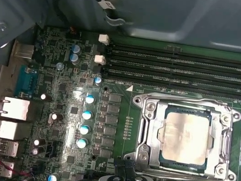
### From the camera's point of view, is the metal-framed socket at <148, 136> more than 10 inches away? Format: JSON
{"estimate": false}

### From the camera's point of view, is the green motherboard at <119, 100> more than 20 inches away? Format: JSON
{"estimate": false}

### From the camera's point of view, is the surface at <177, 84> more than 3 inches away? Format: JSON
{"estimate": true}

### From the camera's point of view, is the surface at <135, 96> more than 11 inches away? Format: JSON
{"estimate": false}

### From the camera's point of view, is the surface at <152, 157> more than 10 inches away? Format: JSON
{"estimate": false}

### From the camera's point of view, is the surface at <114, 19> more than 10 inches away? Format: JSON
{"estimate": false}

